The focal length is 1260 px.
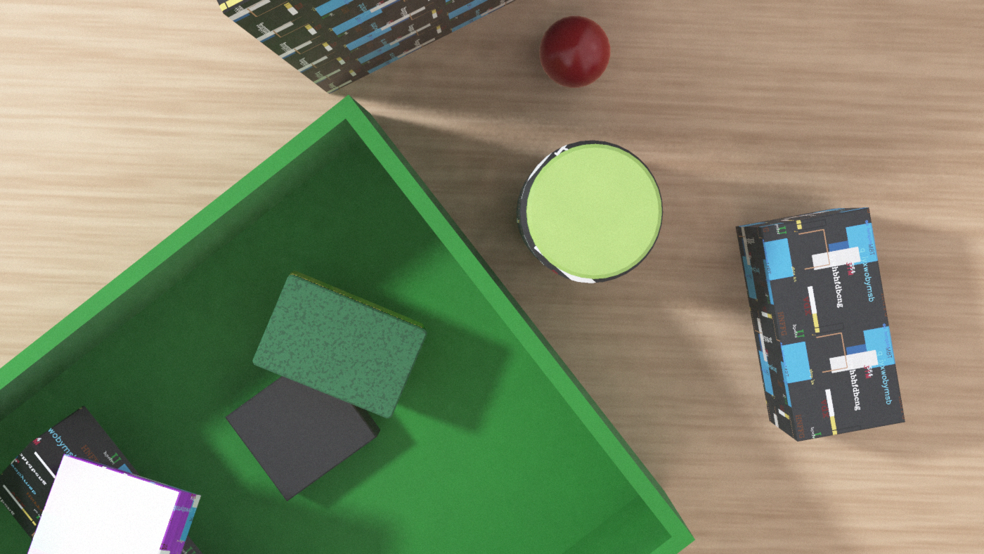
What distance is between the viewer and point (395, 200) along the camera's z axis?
2.565ft

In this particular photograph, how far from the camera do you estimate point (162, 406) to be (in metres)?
0.788

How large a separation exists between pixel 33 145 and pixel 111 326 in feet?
0.424

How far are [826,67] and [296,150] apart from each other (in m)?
0.338

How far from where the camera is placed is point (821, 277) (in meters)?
0.712

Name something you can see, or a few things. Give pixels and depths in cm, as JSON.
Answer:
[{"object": "ball", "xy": [574, 51], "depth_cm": 73.8}, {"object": "box", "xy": [821, 323], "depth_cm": 71.4}]

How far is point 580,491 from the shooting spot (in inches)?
31.12

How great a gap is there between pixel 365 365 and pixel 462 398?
8.5 centimetres

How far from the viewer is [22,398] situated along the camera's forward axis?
30.11 inches

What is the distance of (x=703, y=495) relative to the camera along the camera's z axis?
79.4 cm

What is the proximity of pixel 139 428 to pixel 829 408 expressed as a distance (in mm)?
419

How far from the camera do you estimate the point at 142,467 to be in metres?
0.790

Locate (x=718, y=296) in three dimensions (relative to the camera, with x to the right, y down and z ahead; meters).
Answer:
(0.142, 0.012, 0.788)

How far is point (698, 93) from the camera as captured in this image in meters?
0.782

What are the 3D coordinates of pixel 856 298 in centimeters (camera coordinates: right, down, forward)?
(20.6, 1.2, 71.3)

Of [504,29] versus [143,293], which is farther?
[504,29]

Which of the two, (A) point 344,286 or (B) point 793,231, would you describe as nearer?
(B) point 793,231
